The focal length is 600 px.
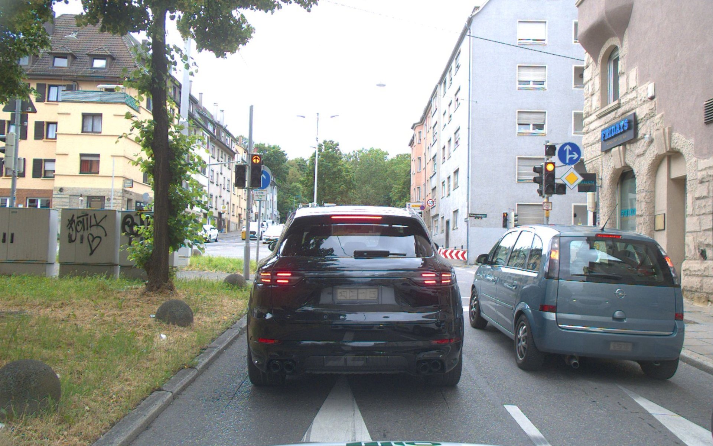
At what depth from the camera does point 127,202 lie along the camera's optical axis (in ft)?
154

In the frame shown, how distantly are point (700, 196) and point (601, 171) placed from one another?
5.24 metres

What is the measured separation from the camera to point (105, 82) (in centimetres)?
4945

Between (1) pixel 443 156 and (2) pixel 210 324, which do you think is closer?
(2) pixel 210 324

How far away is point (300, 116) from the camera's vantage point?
4717 centimetres

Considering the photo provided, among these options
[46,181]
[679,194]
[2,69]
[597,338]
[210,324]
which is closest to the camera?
[597,338]

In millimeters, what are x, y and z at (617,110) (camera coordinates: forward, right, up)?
(15975, 6782, 2773)

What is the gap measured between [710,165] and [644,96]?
10.5 ft

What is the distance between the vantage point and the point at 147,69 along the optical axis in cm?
989

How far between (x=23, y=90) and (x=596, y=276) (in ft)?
29.9

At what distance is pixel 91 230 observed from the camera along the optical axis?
12305 millimetres

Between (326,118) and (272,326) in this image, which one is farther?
(326,118)

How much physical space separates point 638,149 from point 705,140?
2.72m

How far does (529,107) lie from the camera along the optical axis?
120 ft

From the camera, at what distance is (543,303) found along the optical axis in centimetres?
630

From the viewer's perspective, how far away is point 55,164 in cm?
4960

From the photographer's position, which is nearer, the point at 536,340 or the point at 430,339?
the point at 430,339

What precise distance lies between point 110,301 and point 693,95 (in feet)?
38.5

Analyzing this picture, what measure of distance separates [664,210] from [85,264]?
41.7 ft

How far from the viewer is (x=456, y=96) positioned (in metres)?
43.3

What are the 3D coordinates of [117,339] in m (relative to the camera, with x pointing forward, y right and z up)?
(6.41, -2.62, -1.22)

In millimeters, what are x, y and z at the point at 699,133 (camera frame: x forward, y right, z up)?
(12143, 6833, 1653)

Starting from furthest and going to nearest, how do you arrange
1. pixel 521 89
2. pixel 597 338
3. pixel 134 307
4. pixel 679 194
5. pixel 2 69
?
pixel 521 89 → pixel 679 194 → pixel 2 69 → pixel 134 307 → pixel 597 338
